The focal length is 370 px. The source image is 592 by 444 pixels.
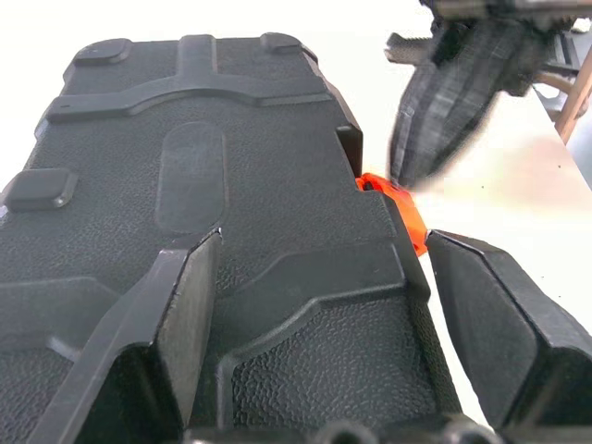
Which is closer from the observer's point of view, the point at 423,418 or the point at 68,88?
the point at 423,418

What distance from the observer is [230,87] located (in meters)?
0.154

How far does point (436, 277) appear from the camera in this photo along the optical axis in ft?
0.314

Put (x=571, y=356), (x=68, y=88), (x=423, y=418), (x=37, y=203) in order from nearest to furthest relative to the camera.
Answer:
(x=571, y=356) < (x=423, y=418) < (x=37, y=203) < (x=68, y=88)

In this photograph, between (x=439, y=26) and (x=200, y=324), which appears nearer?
(x=200, y=324)

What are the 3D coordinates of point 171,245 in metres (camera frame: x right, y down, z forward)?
(-0.029, 0.005, 0.085)

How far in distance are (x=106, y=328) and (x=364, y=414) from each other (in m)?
0.059

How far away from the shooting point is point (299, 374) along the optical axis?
0.286 feet

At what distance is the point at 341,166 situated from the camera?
5.11 inches

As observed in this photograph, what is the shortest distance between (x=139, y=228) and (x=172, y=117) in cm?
5.5

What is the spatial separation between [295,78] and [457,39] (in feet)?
0.220

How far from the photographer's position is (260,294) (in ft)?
0.320

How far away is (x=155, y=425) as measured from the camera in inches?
2.54

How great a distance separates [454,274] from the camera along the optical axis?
86 millimetres

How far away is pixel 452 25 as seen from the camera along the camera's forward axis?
14.1 cm

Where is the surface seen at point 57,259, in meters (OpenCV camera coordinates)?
(-0.068, 0.010, 0.104)

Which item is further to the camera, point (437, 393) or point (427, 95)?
point (427, 95)

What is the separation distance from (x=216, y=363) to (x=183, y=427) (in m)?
0.018

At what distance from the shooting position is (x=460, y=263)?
8.3 cm

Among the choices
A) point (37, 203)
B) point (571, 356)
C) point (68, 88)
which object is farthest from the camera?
point (68, 88)

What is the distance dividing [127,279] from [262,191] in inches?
1.94

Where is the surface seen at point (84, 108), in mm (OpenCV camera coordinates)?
(-83, -46, 143)

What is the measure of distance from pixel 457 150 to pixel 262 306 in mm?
92
